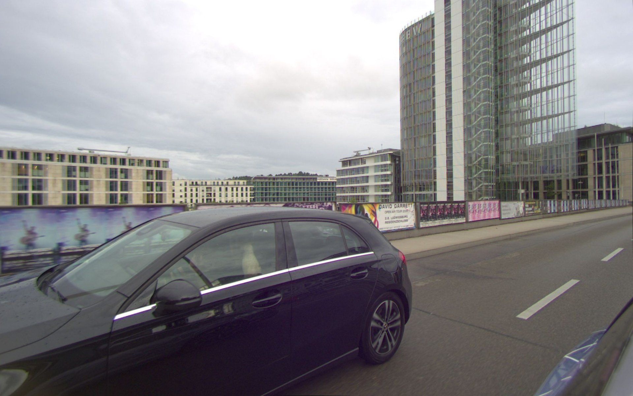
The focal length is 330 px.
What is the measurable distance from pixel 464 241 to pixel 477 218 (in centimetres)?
532

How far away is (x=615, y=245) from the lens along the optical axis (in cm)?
1021

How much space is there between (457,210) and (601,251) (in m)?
4.80

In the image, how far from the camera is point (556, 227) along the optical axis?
16.0m

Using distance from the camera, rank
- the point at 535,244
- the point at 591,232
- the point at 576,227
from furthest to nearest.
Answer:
the point at 576,227, the point at 591,232, the point at 535,244

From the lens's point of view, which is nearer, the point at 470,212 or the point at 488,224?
the point at 470,212

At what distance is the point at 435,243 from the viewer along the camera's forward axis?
9.49m

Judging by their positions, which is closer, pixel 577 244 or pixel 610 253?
pixel 610 253

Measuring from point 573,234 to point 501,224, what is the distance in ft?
10.2

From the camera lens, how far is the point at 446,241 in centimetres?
1002

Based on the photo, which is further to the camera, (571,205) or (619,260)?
(571,205)

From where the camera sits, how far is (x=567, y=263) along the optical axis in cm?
744

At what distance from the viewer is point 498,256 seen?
8.22 metres

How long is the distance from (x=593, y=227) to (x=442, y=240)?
1136cm

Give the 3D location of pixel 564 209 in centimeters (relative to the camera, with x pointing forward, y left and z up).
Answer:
(2525, -1951, -111)

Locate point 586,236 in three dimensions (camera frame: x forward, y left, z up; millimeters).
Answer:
(12374, -10373, -1542)

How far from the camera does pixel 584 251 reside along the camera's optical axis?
905 centimetres

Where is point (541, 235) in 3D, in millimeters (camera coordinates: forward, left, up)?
(12656, -8846, -1522)

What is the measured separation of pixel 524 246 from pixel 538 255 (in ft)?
6.00

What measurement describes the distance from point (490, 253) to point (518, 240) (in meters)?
3.69

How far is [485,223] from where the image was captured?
50.1ft

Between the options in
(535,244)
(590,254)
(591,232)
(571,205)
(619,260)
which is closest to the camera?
(619,260)

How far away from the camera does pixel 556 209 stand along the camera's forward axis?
77.3 feet
